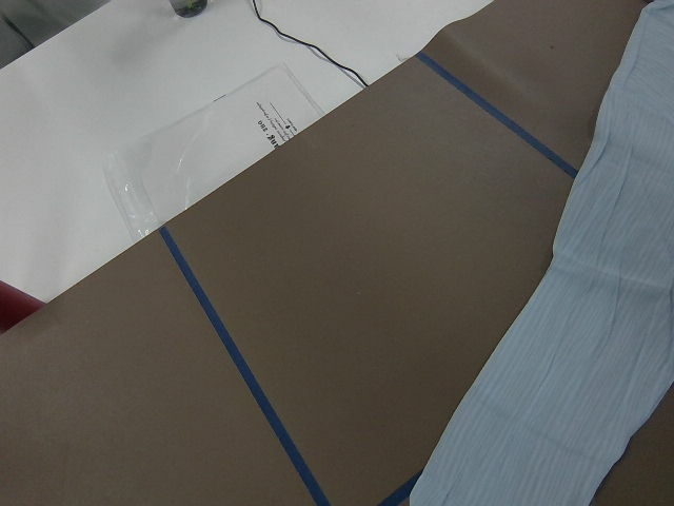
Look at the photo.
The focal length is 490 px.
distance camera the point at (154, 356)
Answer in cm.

52.3 cm

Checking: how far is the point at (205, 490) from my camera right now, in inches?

17.8 in

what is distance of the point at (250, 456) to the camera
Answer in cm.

45.8 cm

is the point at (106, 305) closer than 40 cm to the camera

no

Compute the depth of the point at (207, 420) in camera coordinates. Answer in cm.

48.1 cm

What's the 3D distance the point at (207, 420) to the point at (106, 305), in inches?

7.6 in

